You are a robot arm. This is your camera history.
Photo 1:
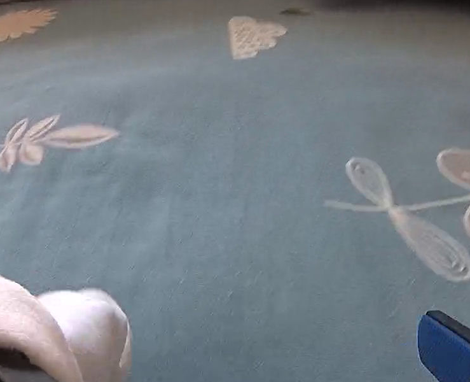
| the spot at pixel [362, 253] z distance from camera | 0.28 m |
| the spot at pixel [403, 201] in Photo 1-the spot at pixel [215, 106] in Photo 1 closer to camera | The spot at pixel [403, 201] in Photo 1 |
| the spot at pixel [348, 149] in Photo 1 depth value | 0.37 m |
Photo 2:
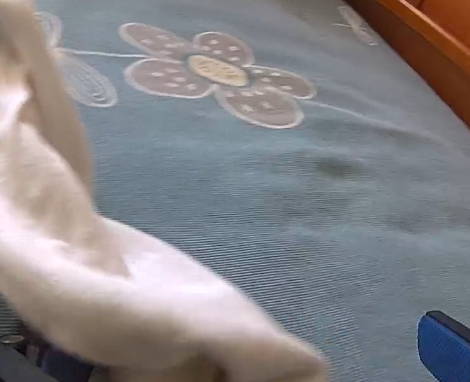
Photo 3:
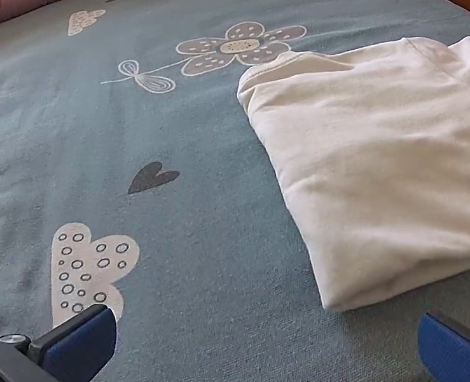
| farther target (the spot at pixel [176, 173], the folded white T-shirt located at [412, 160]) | The spot at pixel [176, 173] |
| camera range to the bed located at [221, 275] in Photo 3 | 0.29 m |
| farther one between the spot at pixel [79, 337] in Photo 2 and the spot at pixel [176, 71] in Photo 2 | The spot at pixel [176, 71] in Photo 2 |
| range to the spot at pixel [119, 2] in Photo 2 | 0.40 m |
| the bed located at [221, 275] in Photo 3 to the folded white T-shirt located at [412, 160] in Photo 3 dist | 0.14 m |
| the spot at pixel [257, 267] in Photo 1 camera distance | 0.28 m |
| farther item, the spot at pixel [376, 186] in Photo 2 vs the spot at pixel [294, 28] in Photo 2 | The spot at pixel [294, 28] in Photo 2 |
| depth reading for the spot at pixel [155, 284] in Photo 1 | 0.27 m |
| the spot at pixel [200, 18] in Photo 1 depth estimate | 0.61 m |
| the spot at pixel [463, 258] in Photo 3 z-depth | 0.24 m |
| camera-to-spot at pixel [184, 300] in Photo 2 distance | 0.11 m |
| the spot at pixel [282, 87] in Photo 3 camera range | 0.38 m |
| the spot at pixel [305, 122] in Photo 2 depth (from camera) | 0.34 m |
